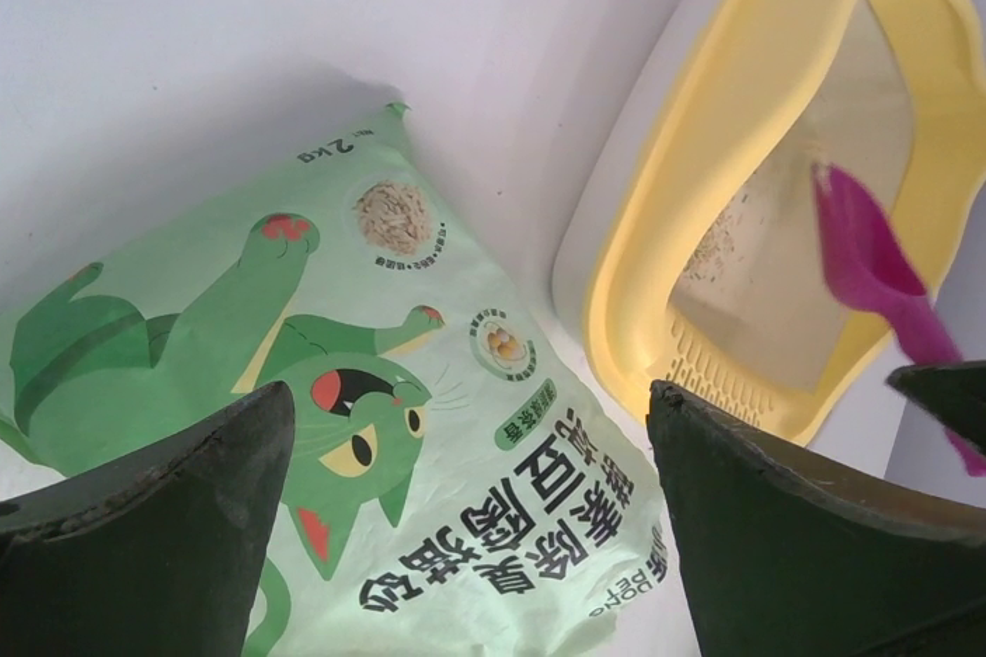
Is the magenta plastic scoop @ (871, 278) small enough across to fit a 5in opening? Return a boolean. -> True
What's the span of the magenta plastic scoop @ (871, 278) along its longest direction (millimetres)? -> It measures roughly 148mm.
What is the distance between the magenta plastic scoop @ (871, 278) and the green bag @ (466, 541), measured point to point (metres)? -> About 0.325m, straight-line.
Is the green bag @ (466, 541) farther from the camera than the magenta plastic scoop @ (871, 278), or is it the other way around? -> The magenta plastic scoop sits farther back.
